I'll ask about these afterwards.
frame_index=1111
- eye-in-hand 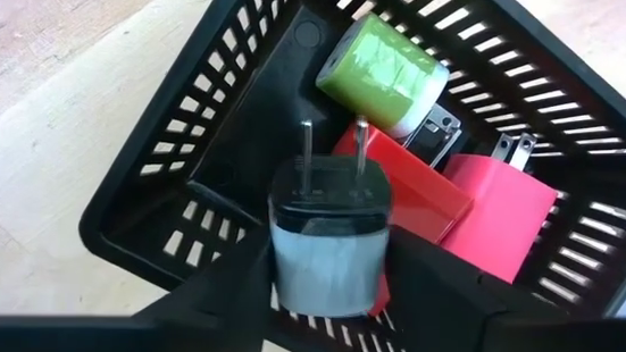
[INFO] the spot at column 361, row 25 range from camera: 11.9 centimeters
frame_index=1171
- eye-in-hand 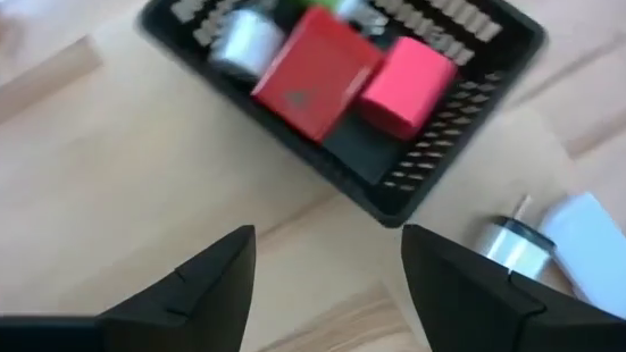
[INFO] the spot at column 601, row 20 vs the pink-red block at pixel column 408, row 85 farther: The spot at column 601, row 20
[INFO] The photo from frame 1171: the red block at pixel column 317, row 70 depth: 18.5 centimeters
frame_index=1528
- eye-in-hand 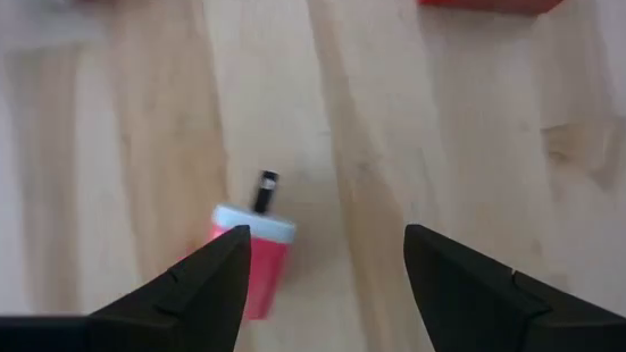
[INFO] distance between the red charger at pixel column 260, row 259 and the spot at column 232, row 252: 3.9 centimeters
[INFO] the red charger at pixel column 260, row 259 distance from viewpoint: 12.1 centimeters
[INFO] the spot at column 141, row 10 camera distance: 15.0 centimeters
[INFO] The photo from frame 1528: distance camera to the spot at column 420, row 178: 15.5 centimeters
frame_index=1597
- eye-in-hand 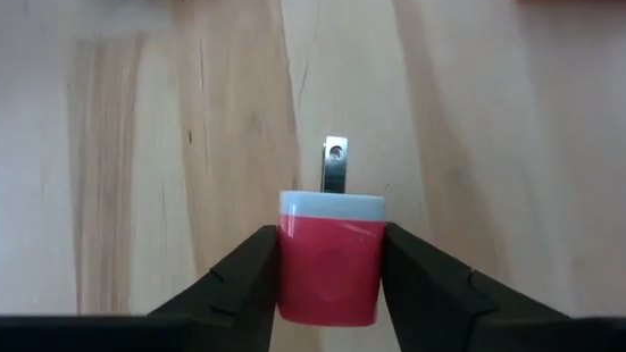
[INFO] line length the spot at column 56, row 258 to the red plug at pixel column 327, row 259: 10.5 centimeters
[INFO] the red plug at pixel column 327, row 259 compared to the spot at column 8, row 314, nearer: The red plug at pixel column 327, row 259
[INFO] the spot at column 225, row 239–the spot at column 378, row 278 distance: 6.0 centimeters
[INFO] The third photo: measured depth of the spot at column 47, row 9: 14.7 centimeters
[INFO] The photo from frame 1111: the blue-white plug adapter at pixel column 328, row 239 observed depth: 8.6 centimeters
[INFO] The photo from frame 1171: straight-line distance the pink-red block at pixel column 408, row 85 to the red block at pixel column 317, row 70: 4.5 centimeters
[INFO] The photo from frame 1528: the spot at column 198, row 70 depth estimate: 15.1 centimeters
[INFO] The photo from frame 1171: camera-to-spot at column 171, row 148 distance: 21.8 centimeters
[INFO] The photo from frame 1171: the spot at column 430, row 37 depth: 20.4 centimeters
